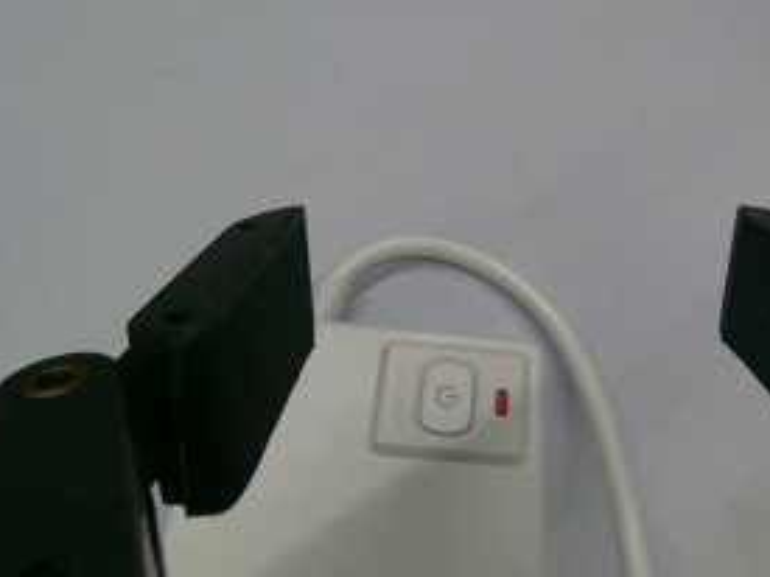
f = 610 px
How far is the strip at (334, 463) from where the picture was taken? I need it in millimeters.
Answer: 145 millimeters, roughly.
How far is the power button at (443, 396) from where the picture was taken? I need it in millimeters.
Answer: 152 millimeters, roughly.
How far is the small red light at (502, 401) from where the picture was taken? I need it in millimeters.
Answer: 152 millimeters, roughly.
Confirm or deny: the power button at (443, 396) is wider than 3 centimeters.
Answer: nope
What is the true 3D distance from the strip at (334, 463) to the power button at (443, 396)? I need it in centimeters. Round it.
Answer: They're about 3 centimeters apart.
